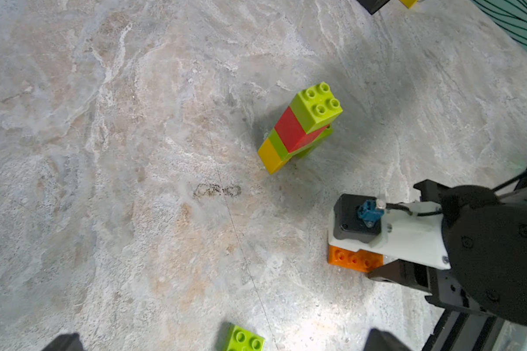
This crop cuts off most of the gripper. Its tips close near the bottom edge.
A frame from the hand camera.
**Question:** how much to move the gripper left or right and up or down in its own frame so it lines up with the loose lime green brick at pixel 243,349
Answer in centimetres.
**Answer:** 2 centimetres to the right, then 17 centimetres down

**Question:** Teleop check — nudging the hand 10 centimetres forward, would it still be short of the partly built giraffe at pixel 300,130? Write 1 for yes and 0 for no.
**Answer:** 1

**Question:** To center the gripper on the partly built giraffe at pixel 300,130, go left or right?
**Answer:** right

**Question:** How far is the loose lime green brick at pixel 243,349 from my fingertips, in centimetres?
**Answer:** about 21 centimetres

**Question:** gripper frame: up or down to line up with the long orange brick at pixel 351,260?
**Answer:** down

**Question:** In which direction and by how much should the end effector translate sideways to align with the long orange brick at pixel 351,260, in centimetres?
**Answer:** 15 centimetres to the right

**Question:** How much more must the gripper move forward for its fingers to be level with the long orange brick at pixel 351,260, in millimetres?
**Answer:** about 194 millimetres

